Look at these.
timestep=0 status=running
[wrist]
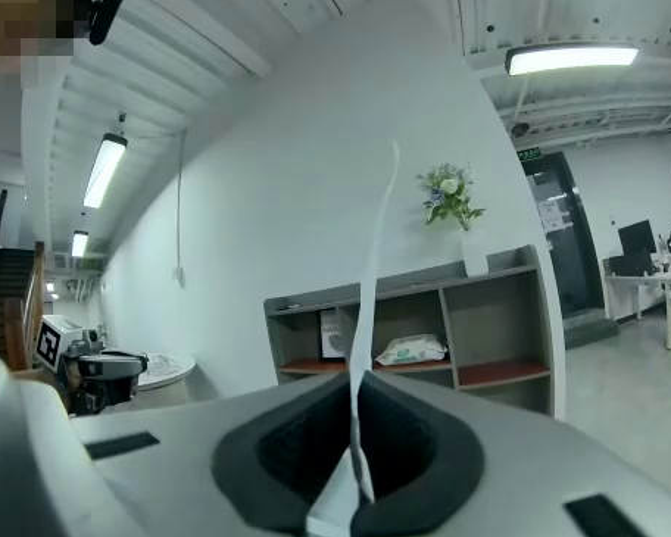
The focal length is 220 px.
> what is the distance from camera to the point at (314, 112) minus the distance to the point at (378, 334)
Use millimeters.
165 millimetres
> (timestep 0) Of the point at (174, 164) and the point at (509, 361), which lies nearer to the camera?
The point at (509, 361)
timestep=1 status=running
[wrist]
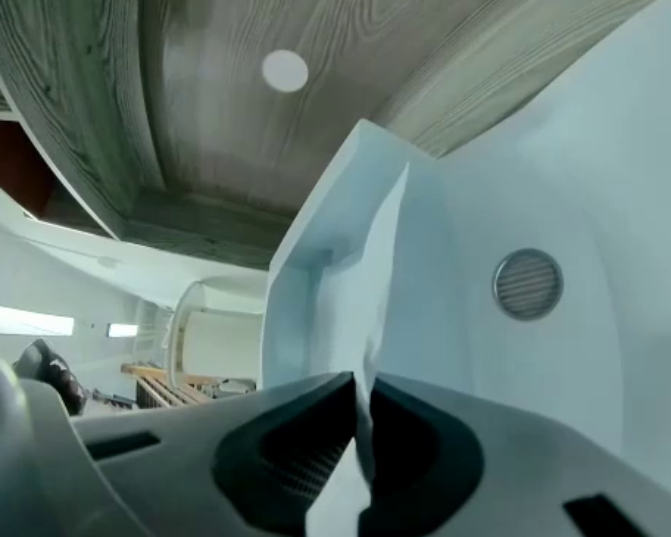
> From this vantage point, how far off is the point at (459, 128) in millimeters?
113 millimetres
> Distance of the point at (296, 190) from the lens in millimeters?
399 millimetres
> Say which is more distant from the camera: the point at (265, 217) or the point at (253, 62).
The point at (265, 217)
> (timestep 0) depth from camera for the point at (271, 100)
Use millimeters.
1073 millimetres
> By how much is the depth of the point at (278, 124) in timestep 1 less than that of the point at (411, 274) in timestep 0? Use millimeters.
440 millimetres
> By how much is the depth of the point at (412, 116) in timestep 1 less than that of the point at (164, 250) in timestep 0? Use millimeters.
1456 millimetres
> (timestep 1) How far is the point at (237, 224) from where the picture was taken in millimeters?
447 millimetres
